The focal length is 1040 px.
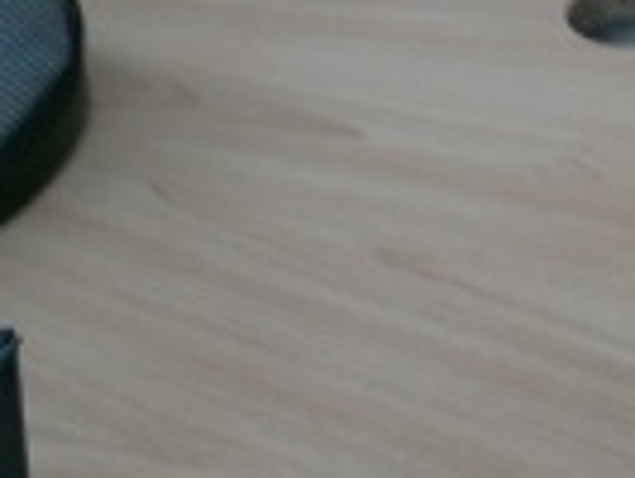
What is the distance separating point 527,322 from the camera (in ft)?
0.954

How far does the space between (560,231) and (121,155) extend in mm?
163

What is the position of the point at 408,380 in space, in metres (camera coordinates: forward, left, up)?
(0.281, -0.025, -0.039)

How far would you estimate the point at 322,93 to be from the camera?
1.294ft

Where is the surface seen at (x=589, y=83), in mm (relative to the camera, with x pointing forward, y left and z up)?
(371, -96, 54)

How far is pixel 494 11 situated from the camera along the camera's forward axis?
1.372 ft

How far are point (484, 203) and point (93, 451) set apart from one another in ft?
0.470

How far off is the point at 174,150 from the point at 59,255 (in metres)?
0.062

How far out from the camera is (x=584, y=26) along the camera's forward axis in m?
0.401

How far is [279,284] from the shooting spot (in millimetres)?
318

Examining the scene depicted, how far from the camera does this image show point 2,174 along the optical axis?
0.357 meters

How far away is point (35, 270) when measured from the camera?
0.342 meters

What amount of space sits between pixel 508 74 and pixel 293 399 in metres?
0.164

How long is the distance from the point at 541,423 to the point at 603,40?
0.183 metres

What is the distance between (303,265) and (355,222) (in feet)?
0.080

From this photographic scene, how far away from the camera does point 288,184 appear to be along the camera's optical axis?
0.356 m

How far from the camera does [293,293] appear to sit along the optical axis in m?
0.315

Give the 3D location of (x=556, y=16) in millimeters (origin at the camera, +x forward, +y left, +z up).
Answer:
(409, -93, 85)
